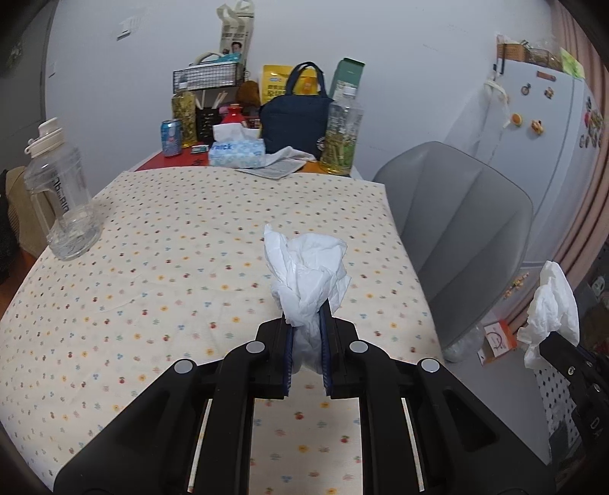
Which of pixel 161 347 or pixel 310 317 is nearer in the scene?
pixel 310 317

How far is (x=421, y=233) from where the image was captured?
0.600m

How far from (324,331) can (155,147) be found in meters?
1.170

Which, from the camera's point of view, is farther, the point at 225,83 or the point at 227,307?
the point at 225,83

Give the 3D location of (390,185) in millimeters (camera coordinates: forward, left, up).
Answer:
(617, -243, 165)

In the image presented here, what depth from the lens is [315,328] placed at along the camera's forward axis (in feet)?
0.331

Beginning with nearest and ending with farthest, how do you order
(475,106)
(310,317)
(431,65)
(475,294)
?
(310,317), (475,294), (431,65), (475,106)

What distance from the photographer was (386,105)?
0.831 meters

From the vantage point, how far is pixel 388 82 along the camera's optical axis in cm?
76.7

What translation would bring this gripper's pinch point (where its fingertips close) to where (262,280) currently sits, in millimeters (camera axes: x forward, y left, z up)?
(153, 51, -11)

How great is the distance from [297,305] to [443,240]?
1.928ft

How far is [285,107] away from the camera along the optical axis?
1.846 ft

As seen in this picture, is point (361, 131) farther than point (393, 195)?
Yes

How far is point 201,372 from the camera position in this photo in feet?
0.220

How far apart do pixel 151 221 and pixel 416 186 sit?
64.4cm

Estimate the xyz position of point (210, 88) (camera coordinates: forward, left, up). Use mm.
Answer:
(661, 340, 561)

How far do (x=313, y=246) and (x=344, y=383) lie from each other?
0.258 feet

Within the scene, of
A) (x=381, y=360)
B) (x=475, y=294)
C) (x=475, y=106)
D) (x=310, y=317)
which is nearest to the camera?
(x=381, y=360)

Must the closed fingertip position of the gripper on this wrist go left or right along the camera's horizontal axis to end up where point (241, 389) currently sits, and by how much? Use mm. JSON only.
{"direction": "left", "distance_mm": 18}

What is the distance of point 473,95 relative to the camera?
73.4 centimetres

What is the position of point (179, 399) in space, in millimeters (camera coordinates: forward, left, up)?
(49, 36, -45)

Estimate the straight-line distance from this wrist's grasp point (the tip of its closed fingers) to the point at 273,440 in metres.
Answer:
0.132

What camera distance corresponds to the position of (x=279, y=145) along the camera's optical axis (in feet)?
2.001

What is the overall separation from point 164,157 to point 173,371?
2.458ft

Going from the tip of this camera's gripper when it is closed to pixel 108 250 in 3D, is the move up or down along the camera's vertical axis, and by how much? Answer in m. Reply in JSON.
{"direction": "up", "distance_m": 0.024}

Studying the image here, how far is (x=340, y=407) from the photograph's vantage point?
173mm

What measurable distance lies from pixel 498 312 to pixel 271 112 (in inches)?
55.64
